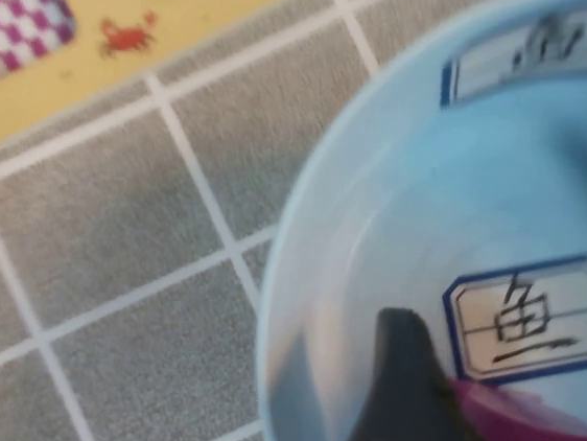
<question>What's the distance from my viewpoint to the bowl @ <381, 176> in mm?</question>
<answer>Maybe 136mm.</answer>
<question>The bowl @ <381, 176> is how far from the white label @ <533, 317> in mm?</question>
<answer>Straight line: 47mm.</answer>
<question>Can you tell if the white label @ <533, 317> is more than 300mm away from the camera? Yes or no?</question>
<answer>No.</answer>
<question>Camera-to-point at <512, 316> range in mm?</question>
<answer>The point at <512, 316> sits about 143mm away.</answer>
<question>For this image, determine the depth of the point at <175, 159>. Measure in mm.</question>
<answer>Close to 148mm.</answer>
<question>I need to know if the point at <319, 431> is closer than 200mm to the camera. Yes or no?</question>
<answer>Yes.</answer>
